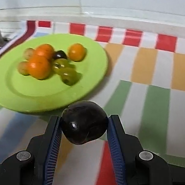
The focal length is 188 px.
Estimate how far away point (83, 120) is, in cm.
10.9
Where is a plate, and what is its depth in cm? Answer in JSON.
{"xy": [96, 70], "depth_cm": 30.1}
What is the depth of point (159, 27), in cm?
36.6
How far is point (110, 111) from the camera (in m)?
0.254
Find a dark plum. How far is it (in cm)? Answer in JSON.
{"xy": [84, 126], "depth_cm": 10.8}
